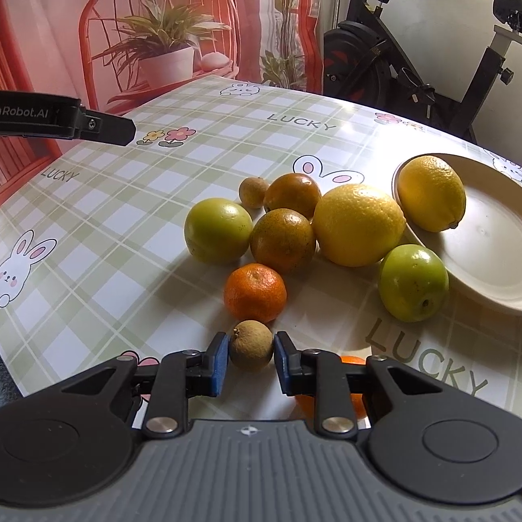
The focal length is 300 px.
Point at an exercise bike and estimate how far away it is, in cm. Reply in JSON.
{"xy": [368, 69], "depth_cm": 88.8}
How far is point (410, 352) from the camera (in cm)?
15.7
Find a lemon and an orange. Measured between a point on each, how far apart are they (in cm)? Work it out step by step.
Lemon: pixel (359, 223), depth ≈ 16.7 cm
Orange: pixel (254, 288), depth ≈ 16.4 cm
Gap in the image plane ≈ 7.2 cm
Depth gap = 16.7 - 16.4 = 0.3 cm
Total distance = sqrt(gap in the image plane^2 + depth gap^2) = sqrt(7.2^2 + 0.3^2) = 7.2 cm
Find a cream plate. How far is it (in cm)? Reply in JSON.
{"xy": [506, 256], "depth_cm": 18.6}
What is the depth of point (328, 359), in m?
0.09
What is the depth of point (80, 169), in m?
0.34
